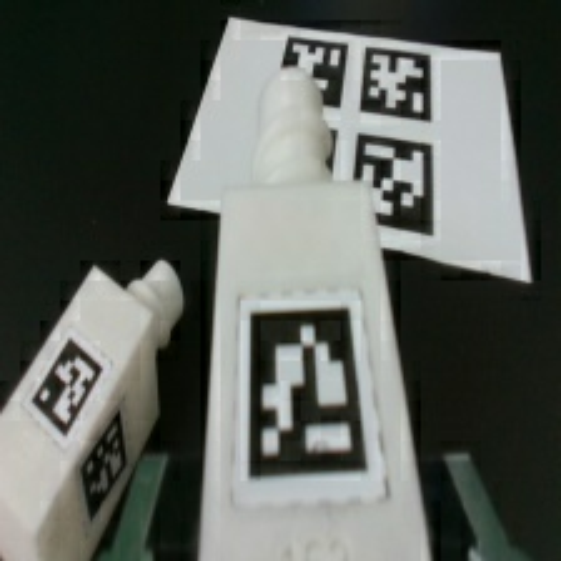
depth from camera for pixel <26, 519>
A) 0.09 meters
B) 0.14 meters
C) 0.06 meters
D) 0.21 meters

B)

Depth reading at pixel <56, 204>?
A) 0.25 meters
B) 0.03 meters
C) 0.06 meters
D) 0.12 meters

A)

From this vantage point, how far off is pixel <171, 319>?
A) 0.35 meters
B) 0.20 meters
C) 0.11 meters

B)

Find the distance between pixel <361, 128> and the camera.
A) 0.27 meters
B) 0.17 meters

A)

